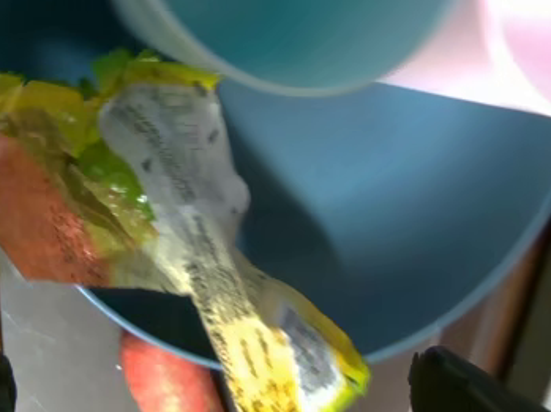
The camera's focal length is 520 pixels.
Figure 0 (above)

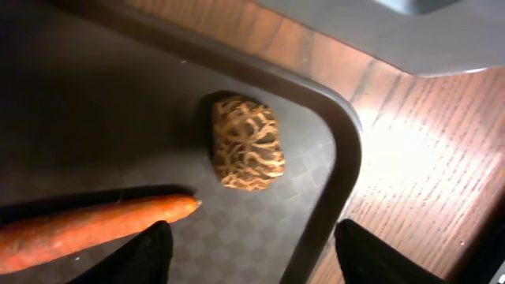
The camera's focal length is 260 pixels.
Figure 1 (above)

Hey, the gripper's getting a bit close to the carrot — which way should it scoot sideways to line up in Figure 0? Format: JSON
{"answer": "left"}
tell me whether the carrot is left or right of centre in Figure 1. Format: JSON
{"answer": "left"}
